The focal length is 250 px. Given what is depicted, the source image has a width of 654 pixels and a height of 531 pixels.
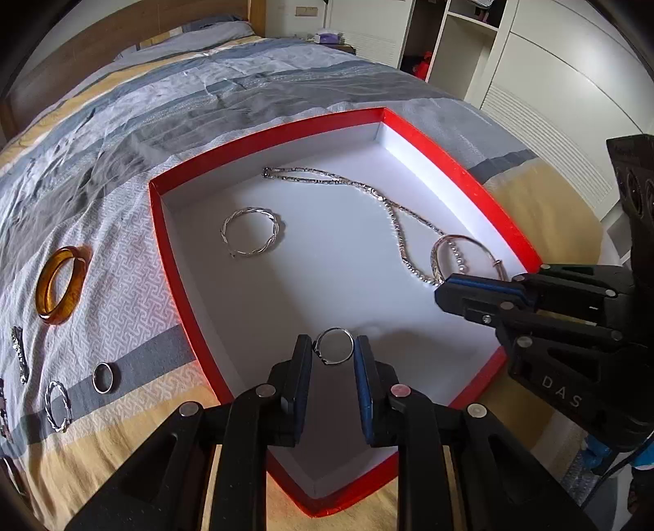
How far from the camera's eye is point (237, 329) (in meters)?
0.128

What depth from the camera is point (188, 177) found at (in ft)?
0.467

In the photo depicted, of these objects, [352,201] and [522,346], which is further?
[352,201]

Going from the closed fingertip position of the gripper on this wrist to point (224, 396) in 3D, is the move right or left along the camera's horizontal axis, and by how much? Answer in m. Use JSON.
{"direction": "left", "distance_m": 0.043}

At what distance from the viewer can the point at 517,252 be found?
15.1 centimetres

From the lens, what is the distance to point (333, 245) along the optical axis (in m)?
0.161

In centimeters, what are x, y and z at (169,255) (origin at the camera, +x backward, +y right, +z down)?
(-11.1, -8.5, -1.2)

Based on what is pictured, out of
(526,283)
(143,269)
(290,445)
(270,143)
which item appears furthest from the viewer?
(270,143)

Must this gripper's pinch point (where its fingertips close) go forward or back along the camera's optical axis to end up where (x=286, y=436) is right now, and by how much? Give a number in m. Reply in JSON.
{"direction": "back", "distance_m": 0.066}

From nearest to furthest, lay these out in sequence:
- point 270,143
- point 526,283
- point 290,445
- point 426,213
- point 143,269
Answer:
point 290,445, point 526,283, point 143,269, point 270,143, point 426,213

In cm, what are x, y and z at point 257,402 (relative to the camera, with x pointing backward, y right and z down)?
(-7.1, -2.4, 3.9)

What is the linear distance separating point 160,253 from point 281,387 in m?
0.086

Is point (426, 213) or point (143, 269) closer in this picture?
point (143, 269)

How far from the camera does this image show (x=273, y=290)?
142 mm

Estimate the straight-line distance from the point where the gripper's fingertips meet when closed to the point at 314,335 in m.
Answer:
0.010

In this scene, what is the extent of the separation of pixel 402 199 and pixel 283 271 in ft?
0.368

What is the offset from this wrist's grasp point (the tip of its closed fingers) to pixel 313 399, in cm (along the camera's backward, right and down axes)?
(1.3, -0.9, 2.7)

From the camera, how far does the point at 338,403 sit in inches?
4.63

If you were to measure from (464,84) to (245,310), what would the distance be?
73.03 inches

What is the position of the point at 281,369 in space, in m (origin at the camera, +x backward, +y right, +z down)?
(-0.093, -0.020, 0.036)

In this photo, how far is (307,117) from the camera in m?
0.244

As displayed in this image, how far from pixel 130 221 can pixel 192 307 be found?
0.126 meters

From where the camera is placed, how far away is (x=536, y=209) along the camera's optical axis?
0.692 feet

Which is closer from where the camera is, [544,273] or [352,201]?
[544,273]

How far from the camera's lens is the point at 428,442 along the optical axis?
5.4 cm

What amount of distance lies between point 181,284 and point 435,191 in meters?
0.201

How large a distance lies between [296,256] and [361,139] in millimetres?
134
